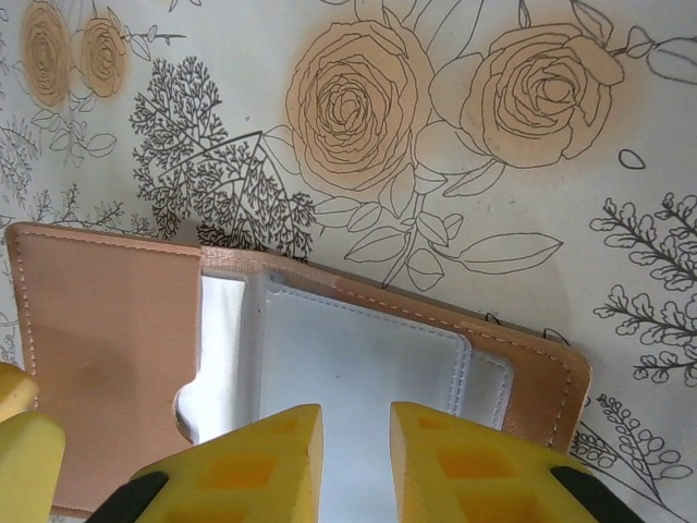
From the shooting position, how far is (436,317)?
0.096m

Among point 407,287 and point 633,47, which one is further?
point 407,287

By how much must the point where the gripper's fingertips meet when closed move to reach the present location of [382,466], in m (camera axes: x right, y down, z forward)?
(0.007, 0.019, 0.018)

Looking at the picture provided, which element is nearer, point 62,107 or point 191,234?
point 191,234

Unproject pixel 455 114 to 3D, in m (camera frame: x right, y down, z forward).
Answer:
(0.022, -0.030, 0.088)

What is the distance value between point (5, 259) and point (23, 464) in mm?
176

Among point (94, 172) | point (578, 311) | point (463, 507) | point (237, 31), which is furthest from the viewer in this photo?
point (94, 172)

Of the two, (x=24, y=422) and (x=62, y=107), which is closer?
(x=24, y=422)

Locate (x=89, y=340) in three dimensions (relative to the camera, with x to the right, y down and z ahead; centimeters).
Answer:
(-8.3, 2.5, 13.3)

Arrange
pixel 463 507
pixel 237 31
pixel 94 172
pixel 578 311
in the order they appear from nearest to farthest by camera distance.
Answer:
pixel 463 507, pixel 578 311, pixel 237 31, pixel 94 172

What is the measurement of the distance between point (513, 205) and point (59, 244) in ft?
0.410

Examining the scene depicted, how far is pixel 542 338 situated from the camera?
8.7cm

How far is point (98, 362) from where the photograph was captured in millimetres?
135

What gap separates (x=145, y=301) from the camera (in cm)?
12.8

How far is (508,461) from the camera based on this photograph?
2.60 inches

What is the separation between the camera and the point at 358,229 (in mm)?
106

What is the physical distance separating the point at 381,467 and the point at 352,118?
90mm

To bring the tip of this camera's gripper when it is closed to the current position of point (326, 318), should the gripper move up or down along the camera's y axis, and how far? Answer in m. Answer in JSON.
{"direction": "up", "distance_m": 0.021}

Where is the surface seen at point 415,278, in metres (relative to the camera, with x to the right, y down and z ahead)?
(0.015, 0.004, 0.100)

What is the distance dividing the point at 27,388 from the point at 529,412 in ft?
0.441

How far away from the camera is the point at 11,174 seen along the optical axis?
8.06 inches

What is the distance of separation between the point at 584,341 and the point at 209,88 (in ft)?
0.385

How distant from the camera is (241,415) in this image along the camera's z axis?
0.433 ft

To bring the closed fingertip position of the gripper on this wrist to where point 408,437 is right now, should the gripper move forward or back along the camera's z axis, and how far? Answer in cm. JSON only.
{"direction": "back", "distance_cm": 2.0}

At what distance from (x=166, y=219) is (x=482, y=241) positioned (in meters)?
0.108

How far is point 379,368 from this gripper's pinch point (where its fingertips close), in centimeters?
1.4

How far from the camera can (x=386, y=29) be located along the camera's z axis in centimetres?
9.3
